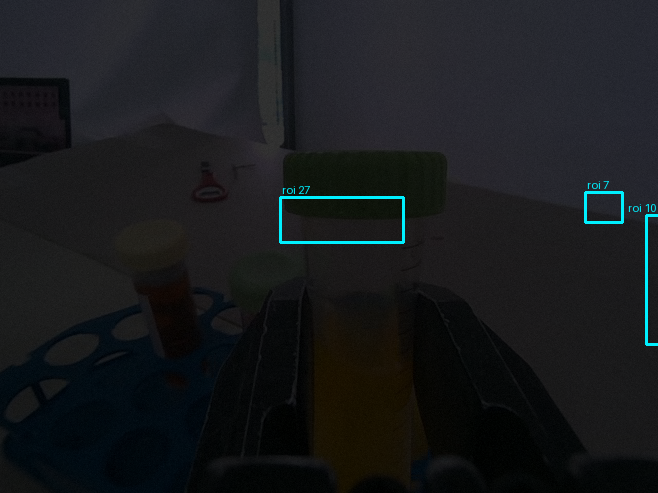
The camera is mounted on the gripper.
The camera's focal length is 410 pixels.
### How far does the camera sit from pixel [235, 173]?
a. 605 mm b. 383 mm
a. 605 mm

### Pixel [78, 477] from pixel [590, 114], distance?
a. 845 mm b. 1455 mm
a. 845 mm

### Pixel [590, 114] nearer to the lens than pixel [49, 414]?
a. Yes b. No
b. No

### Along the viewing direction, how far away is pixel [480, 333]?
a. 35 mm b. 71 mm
b. 71 mm

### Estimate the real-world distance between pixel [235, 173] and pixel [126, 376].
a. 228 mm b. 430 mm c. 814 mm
b. 430 mm

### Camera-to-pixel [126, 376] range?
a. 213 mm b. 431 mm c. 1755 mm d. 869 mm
a. 213 mm

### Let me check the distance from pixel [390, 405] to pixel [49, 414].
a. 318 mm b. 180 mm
b. 180 mm

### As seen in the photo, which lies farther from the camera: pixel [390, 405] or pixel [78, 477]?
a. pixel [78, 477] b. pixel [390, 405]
a. pixel [78, 477]

